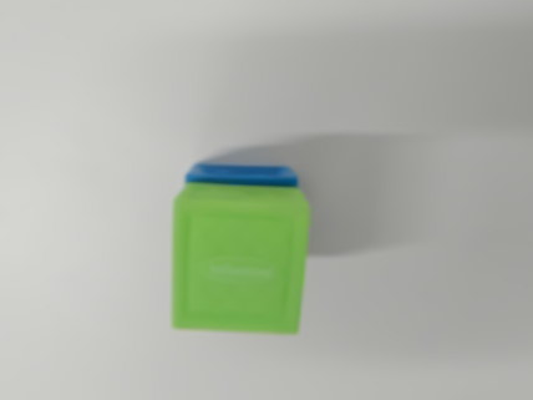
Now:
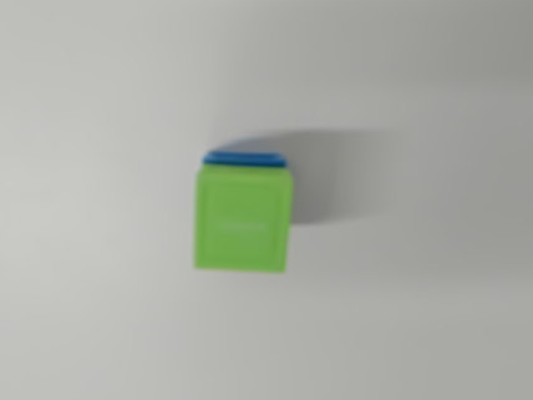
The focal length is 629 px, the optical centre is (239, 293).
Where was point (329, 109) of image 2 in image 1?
[351, 108]
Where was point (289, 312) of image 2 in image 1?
[300, 366]
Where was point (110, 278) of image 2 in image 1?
[71, 325]
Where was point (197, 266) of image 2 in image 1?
[177, 324]
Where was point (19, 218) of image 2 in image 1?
out of view
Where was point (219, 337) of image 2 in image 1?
[212, 397]
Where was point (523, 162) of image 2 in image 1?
out of view
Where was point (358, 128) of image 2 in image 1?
[388, 133]
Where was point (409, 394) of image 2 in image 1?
out of view
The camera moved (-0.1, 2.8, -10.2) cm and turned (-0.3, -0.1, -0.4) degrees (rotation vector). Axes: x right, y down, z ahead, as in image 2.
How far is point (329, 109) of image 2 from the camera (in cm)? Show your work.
In image 1: (351, 108)
Lens distortion: small
Corrected for the turn = (351, 108) rotated by (0.3, 0.1, 0.4) degrees = (354, 105)
Parallax in x = 354 − 329 = 25 px
Pixels from centre = 354 − 239 = 115 px
Depth = (focal length × move right − pixels from centre × move ahead) / parallax = (629 × (-0.1) − 115 × (-10.2)) / 25 = (-62.9 − (-1173)) / 25 = 1110.1 / 25 = 44.4 cm
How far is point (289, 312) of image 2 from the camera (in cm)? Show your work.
In image 1: (300, 366)
Lens distortion: small
Corrected for the turn = (300, 366) rotated by (0.3, 0.1, 0.4) degrees = (301, 363)
Parallax in y = 363 − 312 = 51 px
Pixels from centre = 363 − 293 = 70 px
Depth = (focal length × move down − pixels from centre × move ahead) / parallax = (629 × 2.8 − 70 × (-10.2)) / 51 = (1761.2 − (-714)) / 51 = 2475.2 / 51 = 48.5 cm
